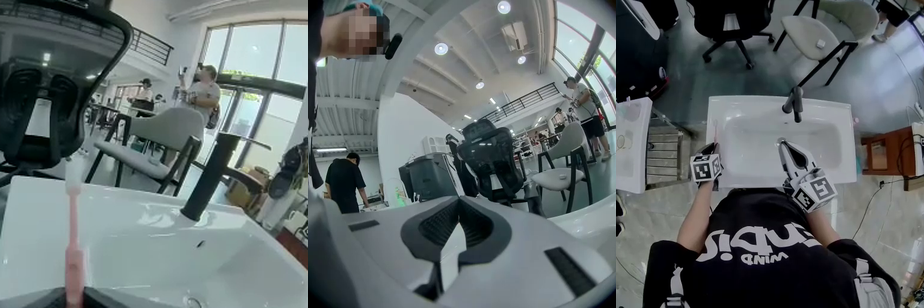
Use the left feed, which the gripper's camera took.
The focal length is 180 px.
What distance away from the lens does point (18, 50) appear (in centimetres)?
48.4

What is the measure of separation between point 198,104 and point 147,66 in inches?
165.89

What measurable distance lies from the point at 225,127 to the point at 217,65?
180.2cm

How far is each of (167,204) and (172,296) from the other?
18.7 centimetres

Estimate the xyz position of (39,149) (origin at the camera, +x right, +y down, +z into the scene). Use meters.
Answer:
(-0.472, -0.040, 0.665)

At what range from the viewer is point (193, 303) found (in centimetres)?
30.3

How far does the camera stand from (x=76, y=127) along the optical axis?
31.82 inches

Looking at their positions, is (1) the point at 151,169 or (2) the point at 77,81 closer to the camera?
(2) the point at 77,81

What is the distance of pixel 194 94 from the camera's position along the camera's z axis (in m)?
2.428

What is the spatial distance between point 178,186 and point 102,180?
2.699 feet

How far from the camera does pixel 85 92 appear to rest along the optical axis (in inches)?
29.57

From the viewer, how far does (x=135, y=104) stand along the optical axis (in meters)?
2.228

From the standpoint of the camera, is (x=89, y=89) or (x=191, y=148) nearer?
(x=89, y=89)

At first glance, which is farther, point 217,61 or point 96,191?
point 217,61

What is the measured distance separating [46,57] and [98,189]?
0.556 m

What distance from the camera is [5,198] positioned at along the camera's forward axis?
0.740 m

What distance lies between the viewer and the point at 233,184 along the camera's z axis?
3.551 metres

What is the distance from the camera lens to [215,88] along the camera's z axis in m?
2.468

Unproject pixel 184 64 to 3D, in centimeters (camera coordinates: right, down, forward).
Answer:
(103.2, -270.3, 580.1)

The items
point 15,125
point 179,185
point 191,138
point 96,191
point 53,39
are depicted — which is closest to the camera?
point 96,191

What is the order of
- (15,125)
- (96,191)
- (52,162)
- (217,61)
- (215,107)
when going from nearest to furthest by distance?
1. (96,191)
2. (15,125)
3. (52,162)
4. (215,107)
5. (217,61)

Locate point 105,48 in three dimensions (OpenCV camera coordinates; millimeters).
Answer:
(-146, -403, 648)

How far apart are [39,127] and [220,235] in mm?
707
